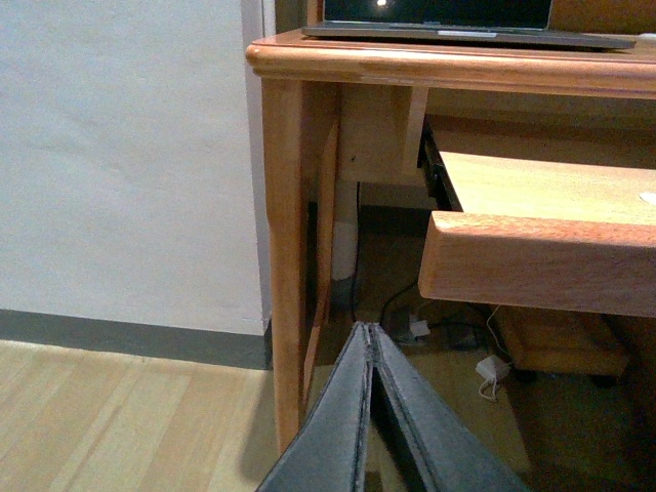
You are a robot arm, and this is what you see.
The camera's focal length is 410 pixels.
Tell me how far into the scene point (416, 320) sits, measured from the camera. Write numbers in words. one hundred ten centimetres
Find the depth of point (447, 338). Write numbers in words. one hundred five centimetres
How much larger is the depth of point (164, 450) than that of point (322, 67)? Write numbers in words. forty-six centimetres
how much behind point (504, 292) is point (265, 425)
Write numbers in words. sixty-two centimetres
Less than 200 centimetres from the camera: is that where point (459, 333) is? yes
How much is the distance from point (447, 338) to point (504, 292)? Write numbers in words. eighty-seven centimetres
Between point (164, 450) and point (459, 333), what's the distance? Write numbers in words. seventy-four centimetres
